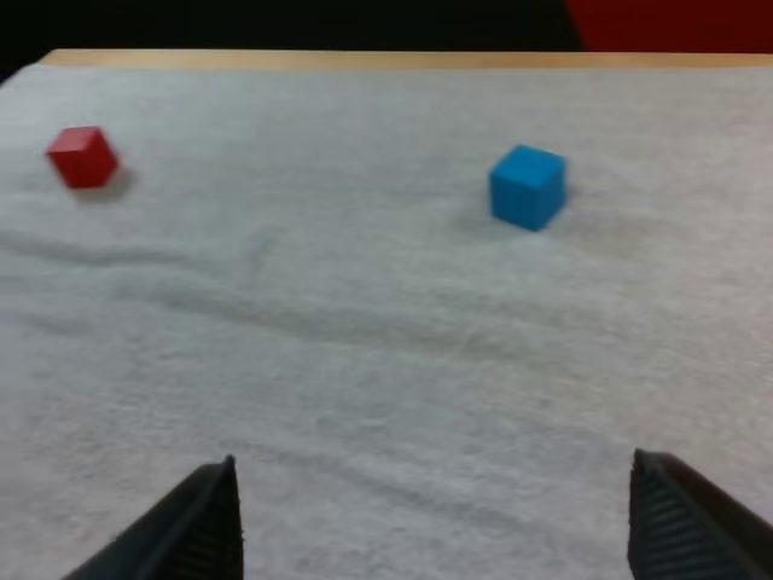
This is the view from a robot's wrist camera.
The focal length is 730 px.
If the red cube at column 85, row 160 and the blue cube at column 527, row 184 are sorted by x with reverse=True, which ends up last, the red cube at column 85, row 160 or the blue cube at column 527, row 184?
the red cube
Imagine a barrier running down the right edge of the frame. Which would be nearer to it sideways, the red cube at column 85, row 160 or the blue cube at column 527, row 184?
the blue cube
